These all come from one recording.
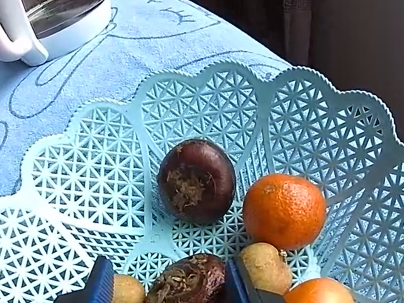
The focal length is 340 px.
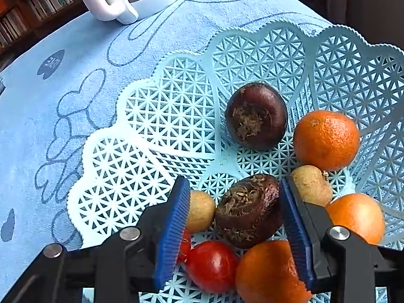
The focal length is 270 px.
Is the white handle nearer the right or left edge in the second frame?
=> Left.
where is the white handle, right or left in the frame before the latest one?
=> Left.
